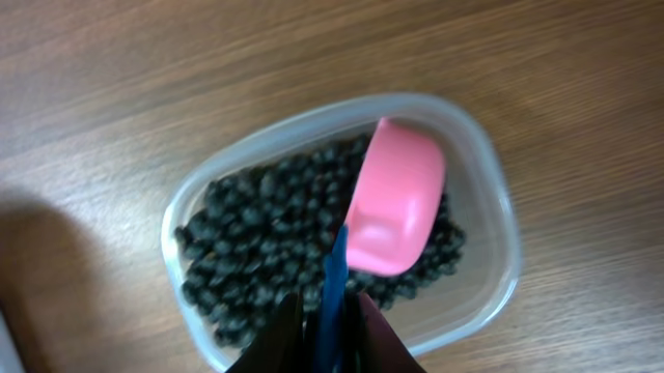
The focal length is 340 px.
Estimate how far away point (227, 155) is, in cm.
15.5
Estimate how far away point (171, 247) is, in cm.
15.9
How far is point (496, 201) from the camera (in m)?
0.189
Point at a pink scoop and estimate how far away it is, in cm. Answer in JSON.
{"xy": [395, 202], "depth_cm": 14.9}
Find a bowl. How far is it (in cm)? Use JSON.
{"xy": [458, 305], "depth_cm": 22.5}
